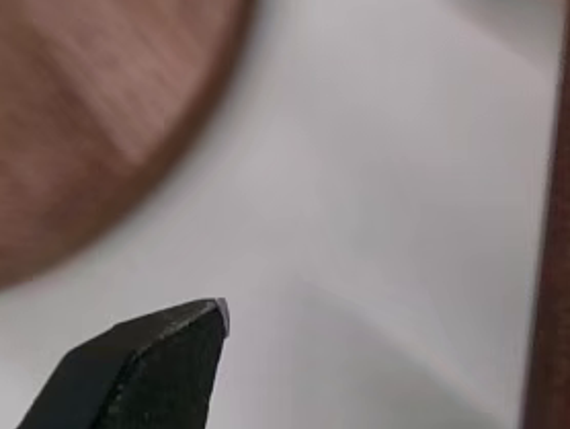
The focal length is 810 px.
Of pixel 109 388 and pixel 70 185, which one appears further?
pixel 70 185

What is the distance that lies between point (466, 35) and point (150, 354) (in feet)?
0.348

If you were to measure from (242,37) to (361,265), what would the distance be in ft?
0.178

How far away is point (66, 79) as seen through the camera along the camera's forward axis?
0.166 meters

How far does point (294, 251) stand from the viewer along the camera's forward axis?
0.519 ft

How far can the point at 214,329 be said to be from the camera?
0.323ft

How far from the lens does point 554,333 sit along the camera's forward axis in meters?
0.106

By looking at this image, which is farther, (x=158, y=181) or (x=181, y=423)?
(x=158, y=181)

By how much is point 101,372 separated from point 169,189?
95 mm

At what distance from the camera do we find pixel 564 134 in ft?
0.373

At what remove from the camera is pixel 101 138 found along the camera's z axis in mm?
162

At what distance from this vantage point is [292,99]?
0.548ft

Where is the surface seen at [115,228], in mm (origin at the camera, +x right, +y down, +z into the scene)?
(-33, 3, 168)

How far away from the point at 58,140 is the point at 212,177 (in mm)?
29

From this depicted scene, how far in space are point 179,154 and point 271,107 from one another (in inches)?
0.82

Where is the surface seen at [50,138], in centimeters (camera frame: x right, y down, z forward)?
(-4.4, -1.4, 16.4)

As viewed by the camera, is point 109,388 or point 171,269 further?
point 171,269

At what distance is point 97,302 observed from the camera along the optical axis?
165 mm

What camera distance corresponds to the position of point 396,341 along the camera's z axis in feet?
0.477

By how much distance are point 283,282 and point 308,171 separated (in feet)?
0.075

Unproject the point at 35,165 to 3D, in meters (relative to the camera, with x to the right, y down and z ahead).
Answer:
(-0.047, -0.009, 0.163)
